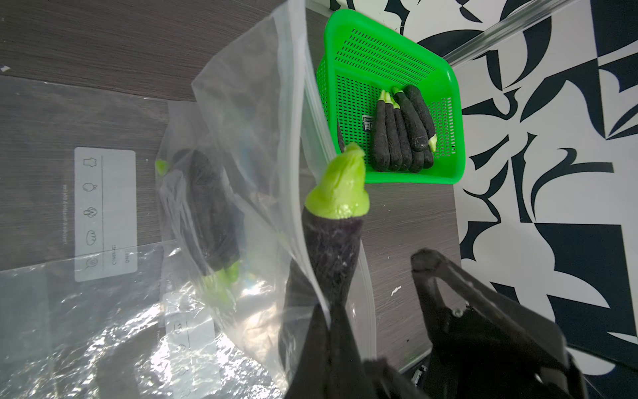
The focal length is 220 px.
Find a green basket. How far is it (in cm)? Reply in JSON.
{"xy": [371, 60], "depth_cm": 43.9}
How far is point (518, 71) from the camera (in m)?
0.568
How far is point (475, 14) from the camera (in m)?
0.538
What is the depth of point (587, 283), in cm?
48.7
